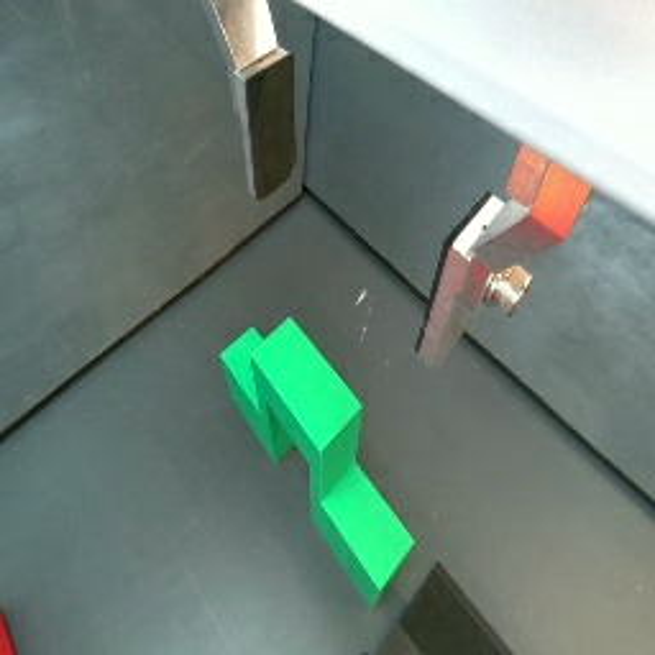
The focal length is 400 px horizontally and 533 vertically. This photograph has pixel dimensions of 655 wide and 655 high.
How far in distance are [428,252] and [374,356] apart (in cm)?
8.9

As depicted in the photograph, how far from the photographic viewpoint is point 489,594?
0.861 ft

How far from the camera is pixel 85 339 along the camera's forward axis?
33.2 cm

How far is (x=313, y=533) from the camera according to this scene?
280 millimetres

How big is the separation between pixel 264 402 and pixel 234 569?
9.2cm

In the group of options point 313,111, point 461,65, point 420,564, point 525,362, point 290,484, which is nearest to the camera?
point 461,65

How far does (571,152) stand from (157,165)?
1.172 ft

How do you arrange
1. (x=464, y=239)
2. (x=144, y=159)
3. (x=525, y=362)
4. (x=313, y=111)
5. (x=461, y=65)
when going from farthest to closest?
(x=313, y=111), (x=144, y=159), (x=525, y=362), (x=464, y=239), (x=461, y=65)

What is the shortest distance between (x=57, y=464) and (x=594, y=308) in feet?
1.37

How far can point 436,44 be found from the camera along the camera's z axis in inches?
2.82

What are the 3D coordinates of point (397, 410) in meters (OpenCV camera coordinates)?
(0.063, 0.049, 0.325)

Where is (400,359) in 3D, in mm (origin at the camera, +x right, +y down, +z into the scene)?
(70, 19, 347)

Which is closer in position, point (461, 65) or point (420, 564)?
point (461, 65)

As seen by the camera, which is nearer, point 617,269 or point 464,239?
point 464,239

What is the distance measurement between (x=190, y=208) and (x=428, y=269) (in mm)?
225

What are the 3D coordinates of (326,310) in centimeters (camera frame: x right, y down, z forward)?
(0.6, -1.4, 37.2)

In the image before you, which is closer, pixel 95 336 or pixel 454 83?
pixel 454 83

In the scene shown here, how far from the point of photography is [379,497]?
0.807 ft

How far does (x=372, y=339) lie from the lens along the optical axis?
1.172ft

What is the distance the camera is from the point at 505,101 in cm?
6.8

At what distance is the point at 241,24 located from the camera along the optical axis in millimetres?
133

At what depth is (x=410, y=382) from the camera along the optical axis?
1.106 feet

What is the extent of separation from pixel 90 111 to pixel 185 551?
0.27 metres
